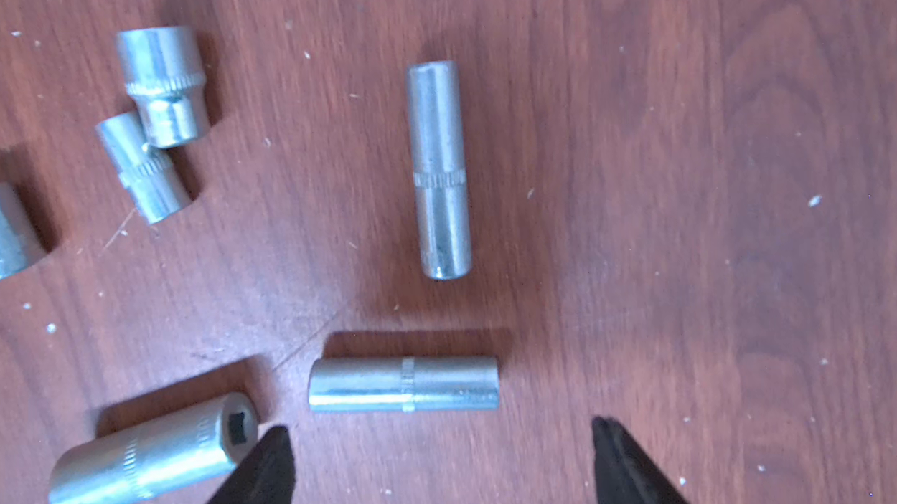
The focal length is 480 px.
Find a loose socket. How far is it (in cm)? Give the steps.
Location: (402, 384)
Edge pixels: (308, 385), (499, 383)
Size in the image = sqrt((499 - 308)^2 + (385 - 383)^2) = 191 px
Physical size: about 4.6 cm
Distance from the camera = focal length * physical size / size in the image = 480 * 4.6 / 191 = 11.6 cm
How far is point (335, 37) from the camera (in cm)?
10.9
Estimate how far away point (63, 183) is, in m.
0.12
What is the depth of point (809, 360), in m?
0.12
